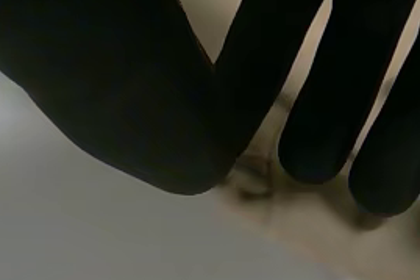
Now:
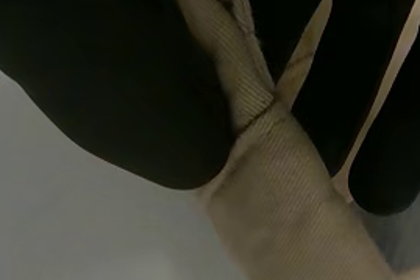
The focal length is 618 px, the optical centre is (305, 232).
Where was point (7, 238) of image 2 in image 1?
out of view
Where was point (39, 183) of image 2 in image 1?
out of view
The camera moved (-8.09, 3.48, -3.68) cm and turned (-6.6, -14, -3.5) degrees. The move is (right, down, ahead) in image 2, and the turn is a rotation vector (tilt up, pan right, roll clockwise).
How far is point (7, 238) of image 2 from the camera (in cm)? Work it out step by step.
Match in image 1: out of view, so can't triangulate
Depth ≈ 20.0 cm
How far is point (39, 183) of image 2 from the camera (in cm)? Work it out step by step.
Match in image 1: out of view, so can't triangulate
Depth ≈ 20.3 cm
